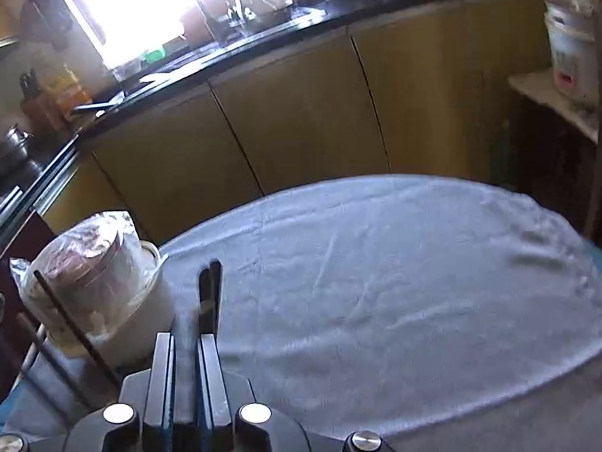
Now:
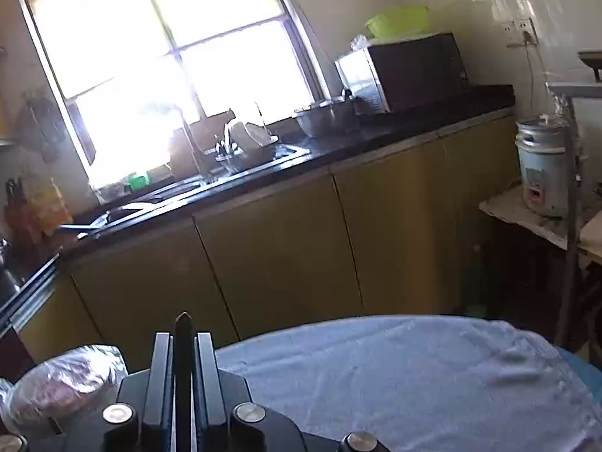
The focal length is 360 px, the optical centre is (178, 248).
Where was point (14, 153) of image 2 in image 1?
[24, 48]
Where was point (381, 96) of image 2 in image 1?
out of view
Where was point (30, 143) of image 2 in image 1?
[38, 36]
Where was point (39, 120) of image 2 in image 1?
[44, 13]
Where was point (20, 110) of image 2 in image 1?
[22, 7]
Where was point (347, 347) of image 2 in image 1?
[362, 205]
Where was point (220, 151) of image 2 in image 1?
[233, 17]
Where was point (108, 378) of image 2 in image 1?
[115, 240]
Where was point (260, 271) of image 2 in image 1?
[282, 133]
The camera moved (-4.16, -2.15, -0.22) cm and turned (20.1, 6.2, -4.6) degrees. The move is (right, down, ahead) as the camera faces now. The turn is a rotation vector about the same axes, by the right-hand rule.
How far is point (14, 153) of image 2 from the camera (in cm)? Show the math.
Match in image 1: (24, 48)
Lens distortion: too large to triangulate
Estimated depth ≈ 154.0 cm
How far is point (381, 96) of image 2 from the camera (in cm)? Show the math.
Match in image 1: out of view, so can't triangulate
Estimated depth ≈ 103.2 cm
